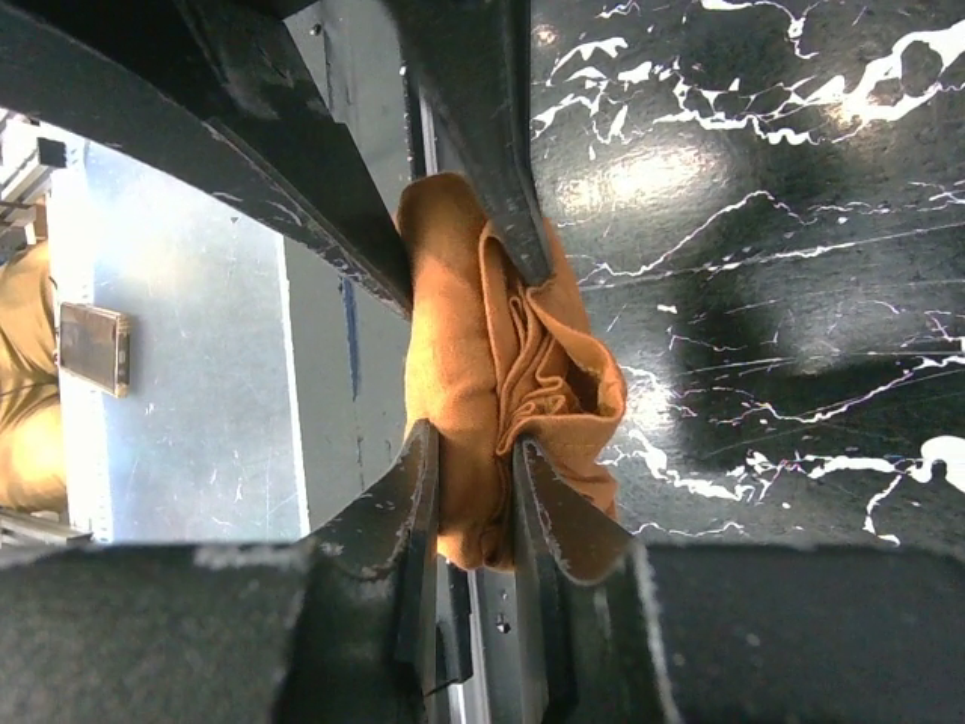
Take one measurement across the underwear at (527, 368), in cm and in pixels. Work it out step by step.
Physical span ≈ 5.1 cm
Edges: (405, 374), (617, 365)
Span in pixels = √((617 − 405)² + (374 − 365)²) = 212 px
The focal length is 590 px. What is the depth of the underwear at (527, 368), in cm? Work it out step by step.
Distance = focal length × physical span ÷ span in pixels = 590 × 5.1 ÷ 212 = 14.2 cm
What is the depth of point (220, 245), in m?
0.442
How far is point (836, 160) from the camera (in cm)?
20.3
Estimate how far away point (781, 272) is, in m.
0.215
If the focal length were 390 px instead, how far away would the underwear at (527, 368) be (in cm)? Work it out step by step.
Distance = focal length × physical span ÷ span in pixels = 390 × 5.1 ÷ 212 = 9.4 cm
